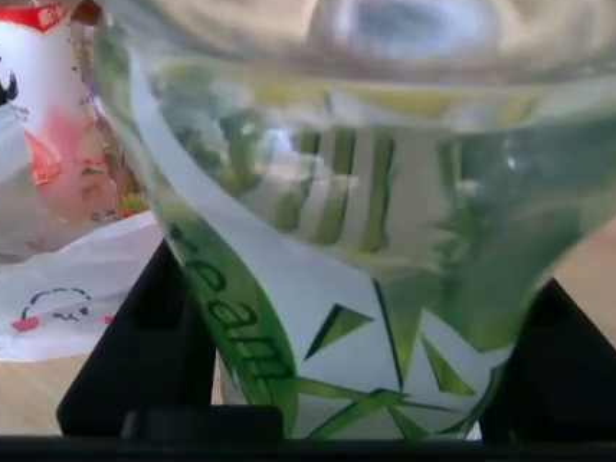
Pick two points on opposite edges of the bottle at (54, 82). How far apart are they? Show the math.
Physical span ≈ 5.2 cm
Edge pixels: (7, 95), (81, 75)
Span in the image = √((81 − 7)² + (95 − 75)²) = 77 px
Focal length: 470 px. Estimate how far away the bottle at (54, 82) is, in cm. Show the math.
Distance from the camera = focal length × physical span ÷ span in the image = 470 × 5.2 ÷ 77 = 31.7 cm
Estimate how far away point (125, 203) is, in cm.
32.0
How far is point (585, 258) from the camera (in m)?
0.381
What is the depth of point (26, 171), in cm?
42.0
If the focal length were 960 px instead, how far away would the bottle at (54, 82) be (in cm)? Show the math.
Distance from the camera = focal length × physical span ÷ span in the image = 960 × 5.2 ÷ 77 = 64.8 cm
